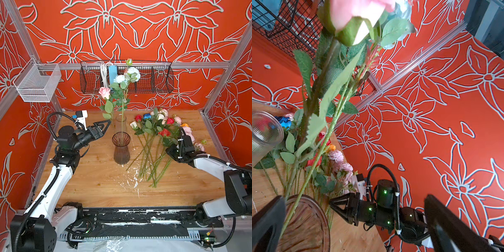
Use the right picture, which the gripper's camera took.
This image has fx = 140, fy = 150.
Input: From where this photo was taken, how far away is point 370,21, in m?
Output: 0.103
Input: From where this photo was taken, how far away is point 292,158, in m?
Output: 0.437
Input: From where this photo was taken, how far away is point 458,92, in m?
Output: 0.813
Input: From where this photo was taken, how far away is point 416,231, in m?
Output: 0.419
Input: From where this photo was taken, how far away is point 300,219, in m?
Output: 0.201
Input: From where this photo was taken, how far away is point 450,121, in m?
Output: 0.803
